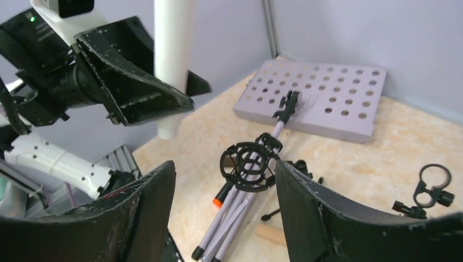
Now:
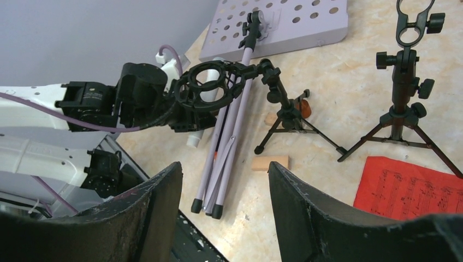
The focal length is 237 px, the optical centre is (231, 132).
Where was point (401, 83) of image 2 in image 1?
hidden
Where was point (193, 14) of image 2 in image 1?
[237, 63]
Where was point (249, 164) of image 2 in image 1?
[253, 227]
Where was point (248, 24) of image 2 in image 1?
[287, 100]
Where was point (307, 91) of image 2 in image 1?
[321, 179]
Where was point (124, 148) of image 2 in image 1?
[139, 165]
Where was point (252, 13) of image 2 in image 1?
[293, 92]
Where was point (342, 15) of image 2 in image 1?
[369, 123]
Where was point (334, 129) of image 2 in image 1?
hidden
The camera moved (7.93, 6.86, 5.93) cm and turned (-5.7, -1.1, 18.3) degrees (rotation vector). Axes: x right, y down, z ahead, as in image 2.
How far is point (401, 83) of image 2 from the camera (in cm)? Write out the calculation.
Same point in image 1: hidden, so can't triangulate
Depth by eye ≈ 25.6 cm
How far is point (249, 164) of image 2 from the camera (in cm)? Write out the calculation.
Same point in image 1: (253, 227)
Lens distortion: small
Without the rotation = (253, 227) rotated by (5.7, 1.1, -18.3) degrees = (281, 189)
Disparity in x = 281 − 249 = 32 px
Pixels from centre = 281 − 231 = 50 px
Depth = (focal length × move right − pixels from centre × move ahead) / disparity = (237 × 7.93 − 50 × 5.93) / 32 = (1879.41 − 296.5) / 32 = 1582.91 / 32 = 49.5 cm
